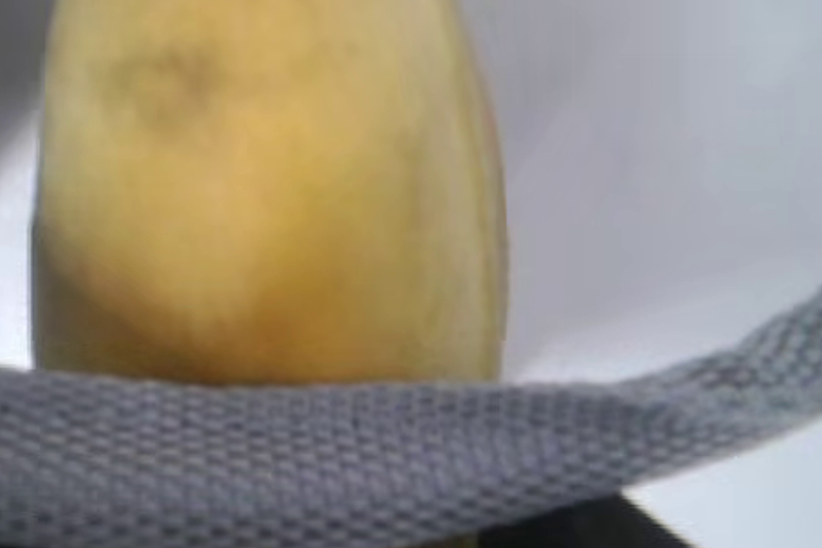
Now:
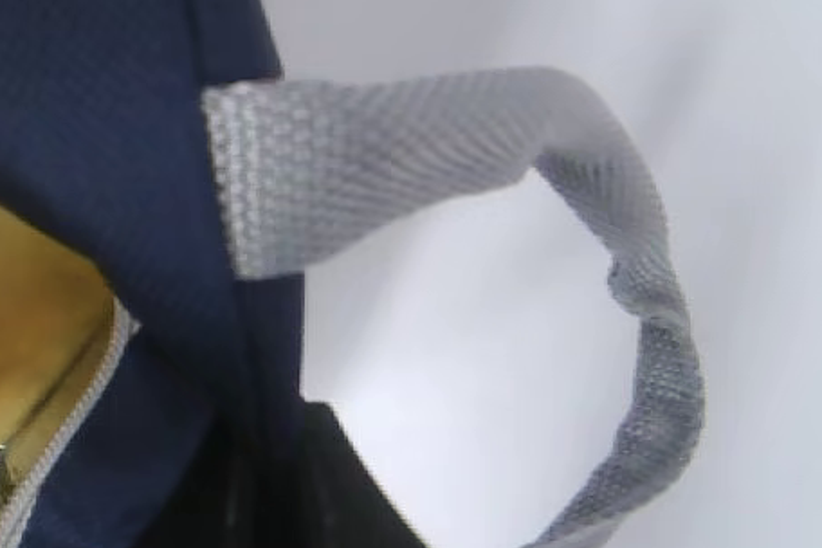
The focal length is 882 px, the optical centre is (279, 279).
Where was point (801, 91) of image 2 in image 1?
out of view
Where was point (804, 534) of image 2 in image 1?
out of view
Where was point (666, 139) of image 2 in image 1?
out of view
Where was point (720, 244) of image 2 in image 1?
out of view
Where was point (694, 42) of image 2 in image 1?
out of view
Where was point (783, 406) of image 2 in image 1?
out of view
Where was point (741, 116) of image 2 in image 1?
out of view
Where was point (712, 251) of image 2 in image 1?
out of view
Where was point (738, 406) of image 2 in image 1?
out of view
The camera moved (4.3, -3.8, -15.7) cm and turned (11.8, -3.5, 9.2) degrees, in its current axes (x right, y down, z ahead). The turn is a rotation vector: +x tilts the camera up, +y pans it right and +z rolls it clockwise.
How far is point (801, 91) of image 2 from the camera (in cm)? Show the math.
Same point in image 1: out of view, so can't triangulate
Depth by eye ≈ 27.2 cm
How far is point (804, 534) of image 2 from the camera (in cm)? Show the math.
Same point in image 1: out of view, so can't triangulate
Depth by eye ≈ 27.9 cm
